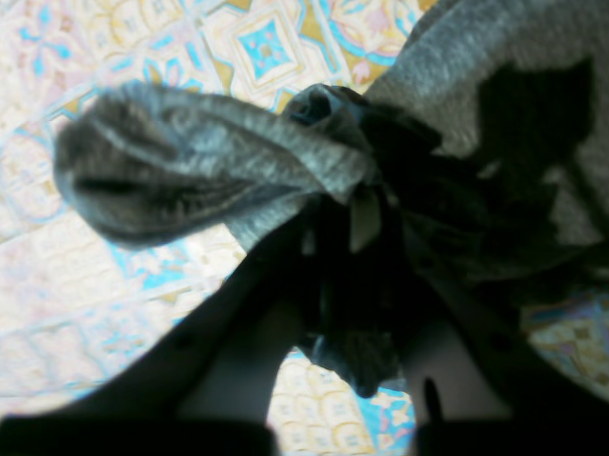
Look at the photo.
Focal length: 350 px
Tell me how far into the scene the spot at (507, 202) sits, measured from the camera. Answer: 165mm
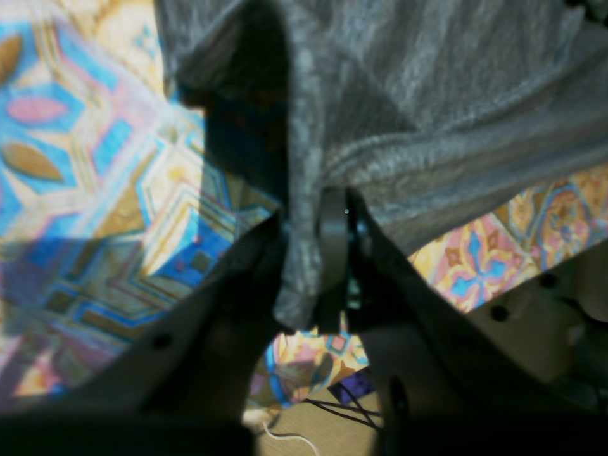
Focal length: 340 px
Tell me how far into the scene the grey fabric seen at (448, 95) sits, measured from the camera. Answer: 200mm
